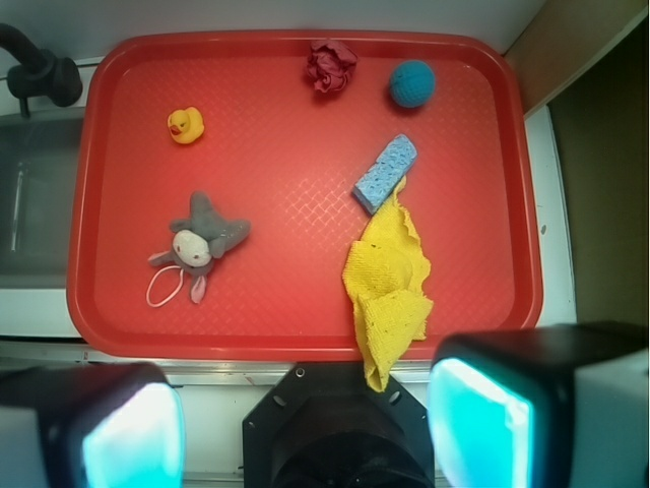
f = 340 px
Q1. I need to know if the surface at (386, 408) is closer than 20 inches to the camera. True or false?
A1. True

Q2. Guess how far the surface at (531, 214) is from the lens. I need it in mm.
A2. Around 295 millimetres.

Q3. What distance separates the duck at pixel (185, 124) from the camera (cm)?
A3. Around 29.1 centimetres.

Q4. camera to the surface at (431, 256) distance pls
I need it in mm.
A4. Looks like 299 millimetres.

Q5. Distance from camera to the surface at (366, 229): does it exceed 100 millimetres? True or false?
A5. True

